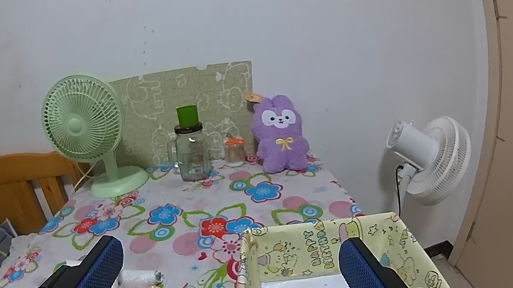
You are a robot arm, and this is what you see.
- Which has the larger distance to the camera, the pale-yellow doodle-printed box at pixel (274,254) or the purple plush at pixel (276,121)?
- The purple plush
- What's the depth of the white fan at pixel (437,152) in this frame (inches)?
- 23.4 in
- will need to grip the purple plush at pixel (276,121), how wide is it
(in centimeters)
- 11.9 cm
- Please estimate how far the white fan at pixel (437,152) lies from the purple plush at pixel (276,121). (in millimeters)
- 499 mm
